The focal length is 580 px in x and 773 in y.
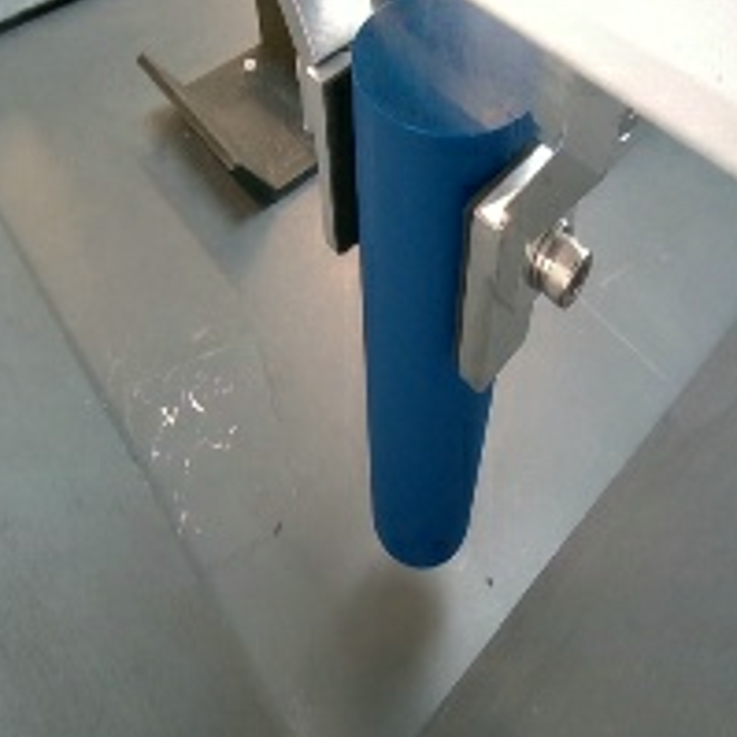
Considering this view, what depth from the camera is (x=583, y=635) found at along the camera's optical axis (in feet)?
0.71

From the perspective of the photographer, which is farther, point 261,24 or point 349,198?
point 261,24

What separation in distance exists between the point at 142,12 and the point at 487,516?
0.44 metres

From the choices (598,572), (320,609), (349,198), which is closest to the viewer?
(349,198)

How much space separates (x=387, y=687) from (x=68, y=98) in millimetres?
404

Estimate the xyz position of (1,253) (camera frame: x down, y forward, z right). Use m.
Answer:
(-0.051, 0.349, -0.216)

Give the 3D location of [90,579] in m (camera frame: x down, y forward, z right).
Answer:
(0.063, 0.229, -0.109)

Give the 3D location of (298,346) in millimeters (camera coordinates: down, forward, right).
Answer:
(-9, 337, -40)

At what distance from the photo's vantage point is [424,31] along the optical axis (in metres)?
0.12

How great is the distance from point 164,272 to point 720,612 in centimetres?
32.1

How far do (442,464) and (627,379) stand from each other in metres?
0.20

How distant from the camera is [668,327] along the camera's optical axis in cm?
34.1

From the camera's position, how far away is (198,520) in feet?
0.94

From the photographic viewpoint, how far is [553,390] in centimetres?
32.1

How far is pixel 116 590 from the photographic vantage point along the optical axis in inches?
9.15

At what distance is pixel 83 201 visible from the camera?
39.6 cm

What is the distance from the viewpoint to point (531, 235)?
0.363 ft

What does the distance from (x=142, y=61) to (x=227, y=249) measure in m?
0.13

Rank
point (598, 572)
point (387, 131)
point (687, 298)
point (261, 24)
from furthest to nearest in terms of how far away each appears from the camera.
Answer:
point (261, 24) > point (687, 298) > point (598, 572) > point (387, 131)

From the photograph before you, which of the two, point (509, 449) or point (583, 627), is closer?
point (583, 627)

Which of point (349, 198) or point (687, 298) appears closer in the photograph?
point (349, 198)

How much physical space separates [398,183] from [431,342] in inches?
1.38

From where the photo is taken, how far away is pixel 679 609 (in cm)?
20.0
